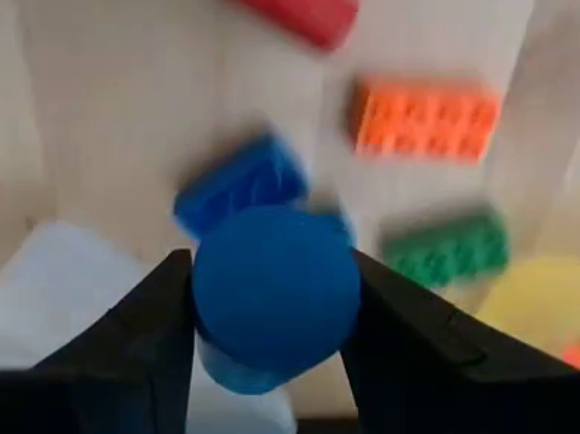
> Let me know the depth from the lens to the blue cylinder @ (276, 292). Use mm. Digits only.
82
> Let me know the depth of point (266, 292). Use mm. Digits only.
82
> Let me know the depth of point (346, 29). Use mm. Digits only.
199
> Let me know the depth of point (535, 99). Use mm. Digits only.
264
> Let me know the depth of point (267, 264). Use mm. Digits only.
83
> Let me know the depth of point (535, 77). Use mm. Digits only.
257
